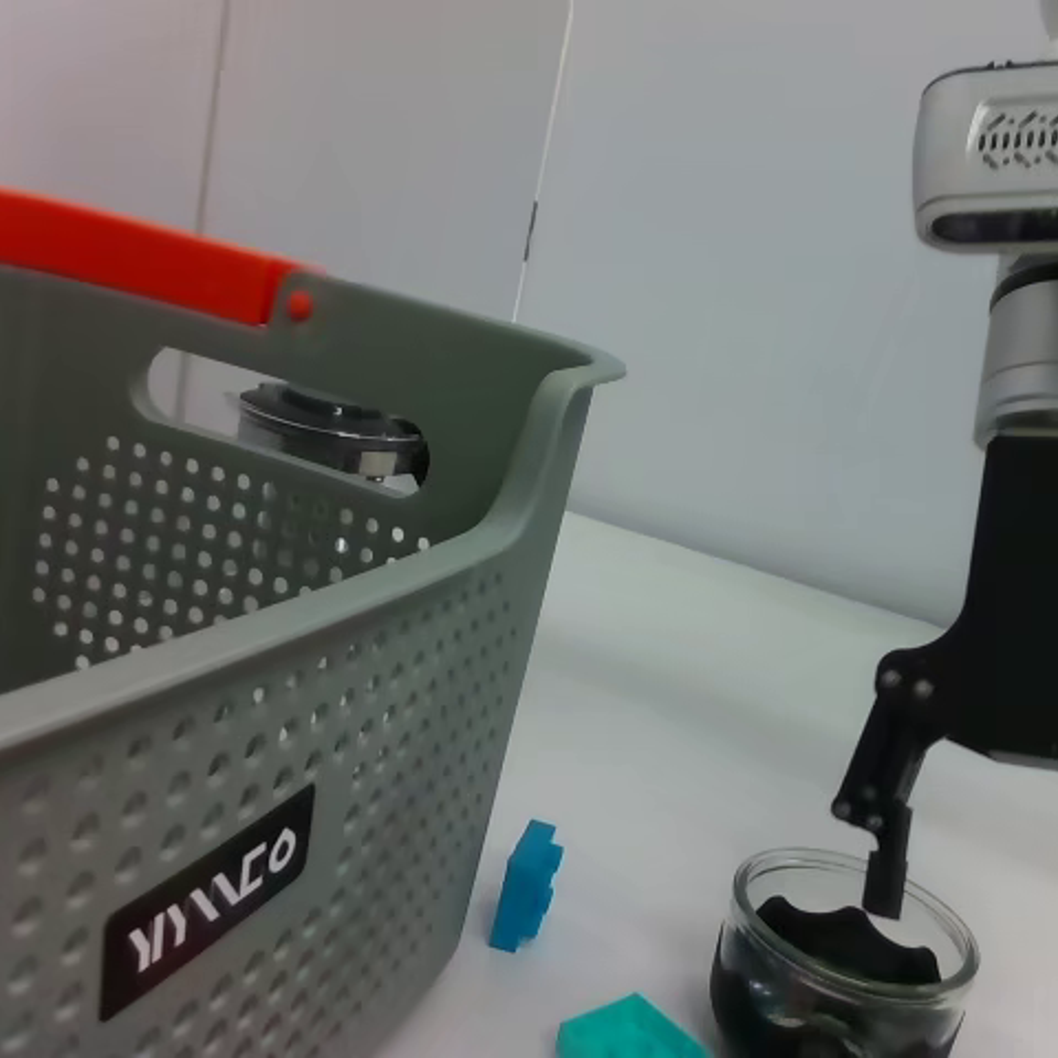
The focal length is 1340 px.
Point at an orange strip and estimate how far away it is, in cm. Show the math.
Pixel: (14, 230)
Endpoints: (107, 285), (123, 217)
Size in the image = sqrt((123 - 107)^2 + (285 - 217)^2) = 70 px
True size ≈ 2.3 cm
Depth = focal length * true size / size in the image = 1340 * 2.3 / 70 = 44.0 cm
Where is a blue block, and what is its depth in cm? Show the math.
Pixel: (523, 904)
Endpoints: (512, 950), (545, 822)
Size in the image = sqrt((545 - 512)^2 + (950 - 822)^2) = 132 px
True size ≈ 4.2 cm
Depth = focal length * true size / size in the image = 1340 * 4.2 / 132 = 42.6 cm
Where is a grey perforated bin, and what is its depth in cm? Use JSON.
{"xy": [263, 618], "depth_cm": 23.4}
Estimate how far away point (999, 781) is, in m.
0.66
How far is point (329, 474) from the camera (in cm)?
44.3
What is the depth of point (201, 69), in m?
0.59
